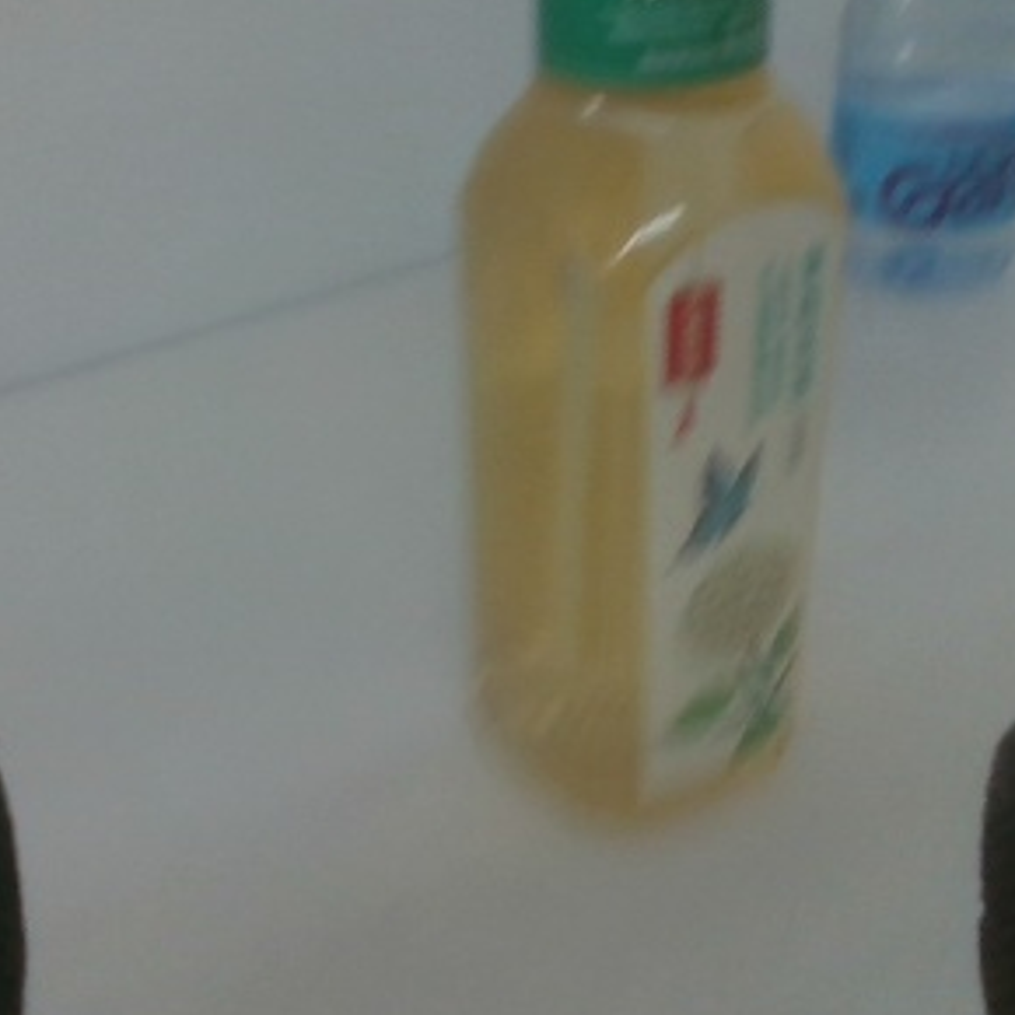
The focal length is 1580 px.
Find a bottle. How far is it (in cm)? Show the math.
Location: (656, 201)
Edges: (467, 322), (831, 322)
Apparent size = 831 - 467 = 364 px
Real size ~ 6.4 cm
Depth = focal length * real size / apparent size = 1580 * 6.4 / 364 = 27.8 cm
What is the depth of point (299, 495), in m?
0.453
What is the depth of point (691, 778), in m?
0.318
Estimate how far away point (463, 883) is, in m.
0.316
